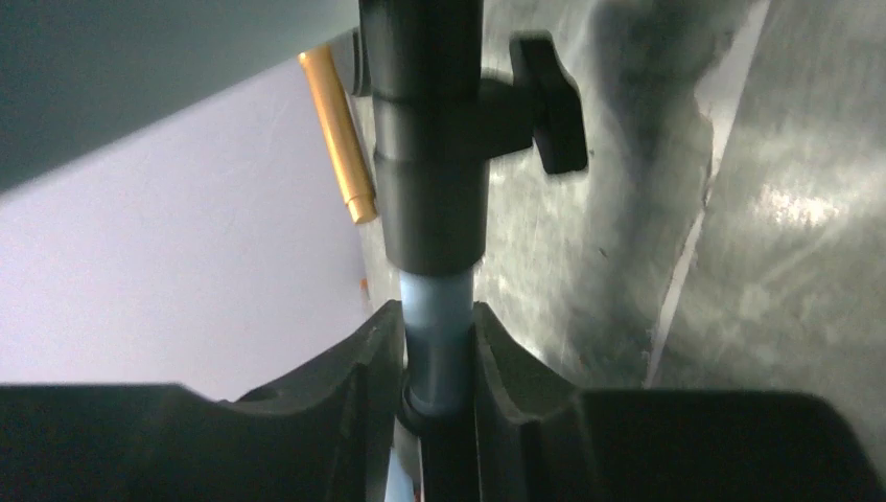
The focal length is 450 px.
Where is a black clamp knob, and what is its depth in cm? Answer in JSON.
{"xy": [542, 78], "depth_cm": 9.7}
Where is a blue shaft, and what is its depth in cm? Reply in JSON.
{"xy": [438, 297], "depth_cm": 10.4}
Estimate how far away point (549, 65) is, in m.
0.099
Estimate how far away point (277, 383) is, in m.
0.079
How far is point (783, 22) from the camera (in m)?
0.068
